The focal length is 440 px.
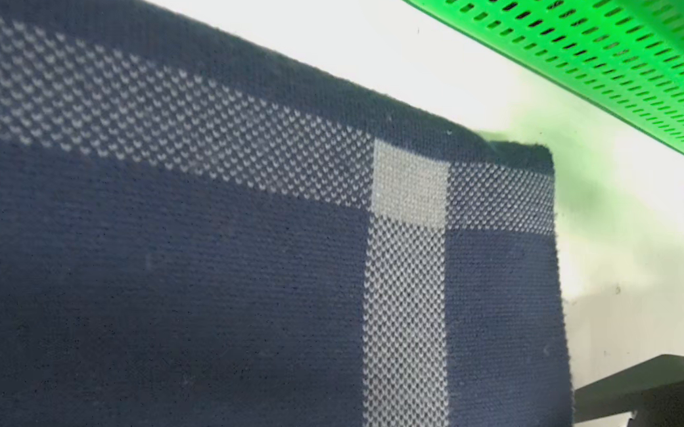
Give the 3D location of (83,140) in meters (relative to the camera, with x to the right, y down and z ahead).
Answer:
(-0.062, -0.015, 0.114)

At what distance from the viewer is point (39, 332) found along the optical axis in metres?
0.102

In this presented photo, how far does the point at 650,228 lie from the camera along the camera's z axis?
0.273 metres

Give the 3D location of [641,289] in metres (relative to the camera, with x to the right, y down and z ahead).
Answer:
(0.185, 0.044, 0.255)

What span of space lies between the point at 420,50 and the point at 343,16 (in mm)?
36

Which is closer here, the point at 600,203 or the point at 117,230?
the point at 117,230

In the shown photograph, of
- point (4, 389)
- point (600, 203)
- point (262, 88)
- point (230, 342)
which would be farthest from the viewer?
point (600, 203)

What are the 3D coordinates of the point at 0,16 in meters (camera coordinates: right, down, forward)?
(-0.077, -0.041, 0.113)

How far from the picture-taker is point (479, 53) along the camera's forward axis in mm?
211

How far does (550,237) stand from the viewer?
0.601ft

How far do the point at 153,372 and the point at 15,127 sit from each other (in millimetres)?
61

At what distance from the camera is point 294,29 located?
16.6 cm

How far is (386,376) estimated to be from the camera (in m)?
0.138

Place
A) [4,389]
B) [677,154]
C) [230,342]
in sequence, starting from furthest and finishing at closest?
[677,154] → [230,342] → [4,389]

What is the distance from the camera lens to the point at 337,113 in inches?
5.95

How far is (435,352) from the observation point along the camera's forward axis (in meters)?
0.148

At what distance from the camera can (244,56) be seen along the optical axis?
0.140m

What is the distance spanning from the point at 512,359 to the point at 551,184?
75mm

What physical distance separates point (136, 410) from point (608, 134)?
0.903 feet

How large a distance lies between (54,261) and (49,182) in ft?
0.056

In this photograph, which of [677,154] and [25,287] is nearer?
[25,287]

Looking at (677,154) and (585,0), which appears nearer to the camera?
(585,0)

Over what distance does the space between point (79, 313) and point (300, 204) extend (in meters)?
0.063
